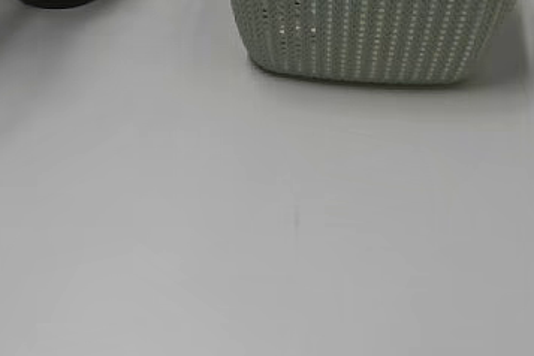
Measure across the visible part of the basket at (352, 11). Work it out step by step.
Actual size ≈ 18.3 cm
Edge pixels: (234, 11), (507, 11)
Size in pixels = 507 - 234 = 273 px
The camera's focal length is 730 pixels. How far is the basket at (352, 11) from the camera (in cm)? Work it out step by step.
Depth = focal length · actual size / size in pixels = 730 · 18.3 / 273 = 48.9 cm
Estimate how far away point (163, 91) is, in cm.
52.1
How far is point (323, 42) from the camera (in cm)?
50.5
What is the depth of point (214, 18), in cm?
57.6
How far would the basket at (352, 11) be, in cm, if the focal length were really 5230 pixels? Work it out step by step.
Depth = focal length · actual size / size in pixels = 5230 · 18.3 / 273 = 350.6 cm
